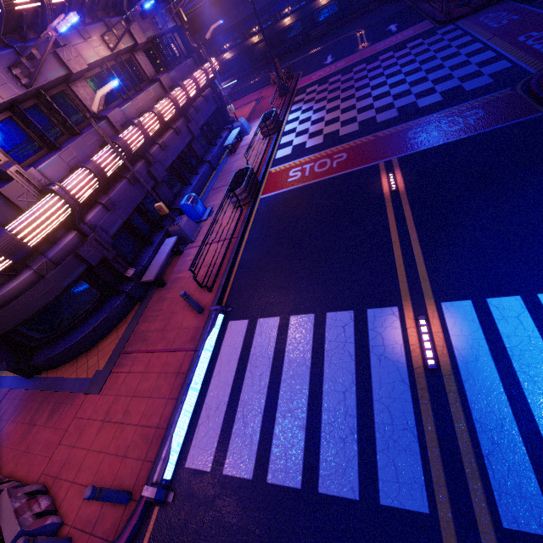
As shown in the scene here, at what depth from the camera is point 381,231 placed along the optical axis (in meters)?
8.39

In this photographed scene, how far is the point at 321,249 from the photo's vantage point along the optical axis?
29.4 feet

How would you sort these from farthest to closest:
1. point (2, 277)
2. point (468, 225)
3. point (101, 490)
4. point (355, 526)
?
point (2, 277) → point (468, 225) → point (101, 490) → point (355, 526)

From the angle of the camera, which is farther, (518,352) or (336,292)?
(336,292)

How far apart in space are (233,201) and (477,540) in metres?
12.3

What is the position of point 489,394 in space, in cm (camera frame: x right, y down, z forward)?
(383, 217, 476)

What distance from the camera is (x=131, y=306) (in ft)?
35.7

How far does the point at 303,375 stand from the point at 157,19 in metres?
19.4

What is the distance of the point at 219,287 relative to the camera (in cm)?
957

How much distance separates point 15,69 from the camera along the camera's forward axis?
27.3 feet

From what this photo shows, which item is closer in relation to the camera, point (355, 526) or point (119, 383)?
point (355, 526)

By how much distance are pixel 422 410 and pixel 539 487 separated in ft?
5.34

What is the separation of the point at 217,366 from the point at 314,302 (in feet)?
10.7

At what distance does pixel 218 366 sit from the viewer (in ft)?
24.8

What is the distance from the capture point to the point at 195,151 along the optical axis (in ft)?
55.6

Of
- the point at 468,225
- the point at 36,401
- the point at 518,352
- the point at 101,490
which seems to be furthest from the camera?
the point at 36,401

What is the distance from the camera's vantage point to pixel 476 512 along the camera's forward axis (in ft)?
13.0

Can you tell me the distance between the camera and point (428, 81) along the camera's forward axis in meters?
13.9

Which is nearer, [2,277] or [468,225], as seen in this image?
[468,225]

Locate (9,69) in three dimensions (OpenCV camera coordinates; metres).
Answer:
(-7.98, -6.17, 8.28)

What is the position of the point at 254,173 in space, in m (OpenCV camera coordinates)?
(-0.83, -4.91, 13.62)

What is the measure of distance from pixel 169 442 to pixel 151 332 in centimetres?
401

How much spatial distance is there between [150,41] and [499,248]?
62.4 feet
